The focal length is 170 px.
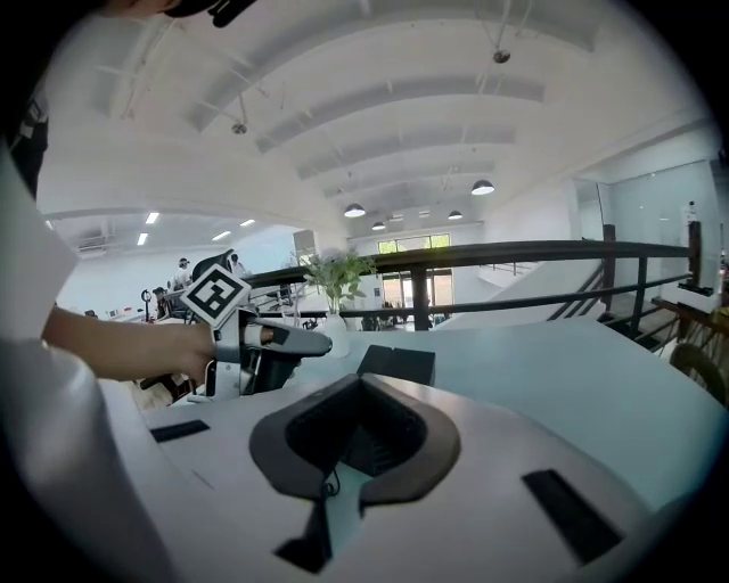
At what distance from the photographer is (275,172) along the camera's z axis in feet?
11.085

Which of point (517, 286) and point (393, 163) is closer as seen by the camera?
point (517, 286)

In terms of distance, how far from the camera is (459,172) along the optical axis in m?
3.983

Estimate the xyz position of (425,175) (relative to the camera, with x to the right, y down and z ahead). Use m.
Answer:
(1.759, -3.268, 4.297)

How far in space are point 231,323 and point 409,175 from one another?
5516 millimetres

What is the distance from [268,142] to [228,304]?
431.0cm

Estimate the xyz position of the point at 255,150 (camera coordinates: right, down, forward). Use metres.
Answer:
(-2.310, -2.931, 2.692)

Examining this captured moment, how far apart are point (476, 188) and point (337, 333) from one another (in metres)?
4.271

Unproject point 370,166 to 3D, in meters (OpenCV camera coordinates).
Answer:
(0.163, -3.217, 3.971)

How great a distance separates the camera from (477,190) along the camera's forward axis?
3100mm

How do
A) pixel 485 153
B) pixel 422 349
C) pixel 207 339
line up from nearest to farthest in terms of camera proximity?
pixel 207 339
pixel 422 349
pixel 485 153

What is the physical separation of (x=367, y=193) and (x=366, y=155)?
1.526m

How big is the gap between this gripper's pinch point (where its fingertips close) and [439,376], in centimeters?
32.5

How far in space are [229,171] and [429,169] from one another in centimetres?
482.3

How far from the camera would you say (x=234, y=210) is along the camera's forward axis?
2.864 metres

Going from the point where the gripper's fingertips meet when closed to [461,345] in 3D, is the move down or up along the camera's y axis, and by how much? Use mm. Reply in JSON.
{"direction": "down", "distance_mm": 113}

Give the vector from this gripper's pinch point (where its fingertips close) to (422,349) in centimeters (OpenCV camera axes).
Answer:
(17.4, 12.3, 36.5)

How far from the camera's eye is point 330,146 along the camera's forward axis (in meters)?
3.163

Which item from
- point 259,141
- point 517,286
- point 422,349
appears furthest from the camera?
point 259,141

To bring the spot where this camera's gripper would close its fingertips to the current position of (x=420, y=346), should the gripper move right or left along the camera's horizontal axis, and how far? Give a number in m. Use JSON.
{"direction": "right", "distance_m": 0.174}

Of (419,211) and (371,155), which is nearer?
(371,155)

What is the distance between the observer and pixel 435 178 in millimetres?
4309

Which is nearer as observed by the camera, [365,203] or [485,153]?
[485,153]

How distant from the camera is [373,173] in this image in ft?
13.992

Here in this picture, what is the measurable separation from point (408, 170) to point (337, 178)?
1.985m

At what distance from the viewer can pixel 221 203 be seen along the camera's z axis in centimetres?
257.9

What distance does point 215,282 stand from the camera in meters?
0.168
